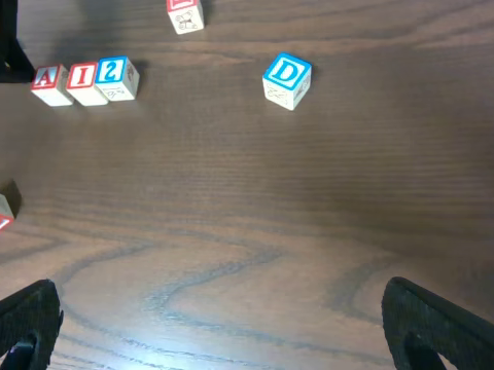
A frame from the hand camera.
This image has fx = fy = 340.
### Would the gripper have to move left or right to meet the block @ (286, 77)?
right

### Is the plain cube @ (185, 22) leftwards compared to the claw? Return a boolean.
true

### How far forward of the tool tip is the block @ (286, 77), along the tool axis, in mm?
211 millimetres

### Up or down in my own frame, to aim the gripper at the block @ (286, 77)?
up

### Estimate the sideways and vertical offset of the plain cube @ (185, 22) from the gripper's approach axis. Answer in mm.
left 33 millimetres, up 80 millimetres

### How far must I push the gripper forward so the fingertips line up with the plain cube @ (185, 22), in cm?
30.3 centimetres

